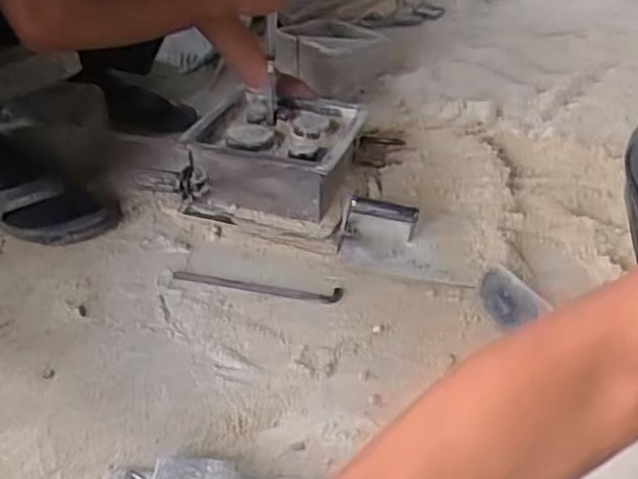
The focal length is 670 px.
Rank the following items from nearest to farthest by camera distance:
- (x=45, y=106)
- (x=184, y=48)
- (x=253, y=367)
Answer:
(x=253, y=367), (x=45, y=106), (x=184, y=48)

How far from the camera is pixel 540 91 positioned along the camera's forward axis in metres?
1.394

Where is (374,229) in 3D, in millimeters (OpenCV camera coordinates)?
(81, -15, 977)

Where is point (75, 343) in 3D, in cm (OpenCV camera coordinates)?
(-29.4, 12.6, 81.2)

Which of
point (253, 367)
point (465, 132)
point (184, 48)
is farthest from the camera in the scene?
point (184, 48)

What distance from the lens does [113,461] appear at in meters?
0.686

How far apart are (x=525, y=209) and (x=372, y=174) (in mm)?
246

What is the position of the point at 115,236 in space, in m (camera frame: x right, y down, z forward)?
(-0.294, -0.005, 0.971)

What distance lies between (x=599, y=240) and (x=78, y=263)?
75.5cm

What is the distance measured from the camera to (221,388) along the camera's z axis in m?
0.775

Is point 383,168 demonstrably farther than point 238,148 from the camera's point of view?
Yes

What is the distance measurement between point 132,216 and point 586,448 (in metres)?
0.824

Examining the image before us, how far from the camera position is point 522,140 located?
1.208 m

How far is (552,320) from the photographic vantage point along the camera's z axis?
12.48 inches

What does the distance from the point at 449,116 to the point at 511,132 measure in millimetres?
118

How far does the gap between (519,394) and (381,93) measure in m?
1.130

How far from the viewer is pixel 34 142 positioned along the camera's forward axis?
1014 mm

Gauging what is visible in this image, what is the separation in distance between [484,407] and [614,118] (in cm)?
112.6

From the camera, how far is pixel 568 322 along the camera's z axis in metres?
0.307

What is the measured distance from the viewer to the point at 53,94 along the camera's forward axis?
106.7cm

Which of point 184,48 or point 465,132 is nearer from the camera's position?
point 465,132

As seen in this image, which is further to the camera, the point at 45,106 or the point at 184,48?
the point at 184,48

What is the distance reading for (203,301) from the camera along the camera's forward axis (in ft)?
2.901
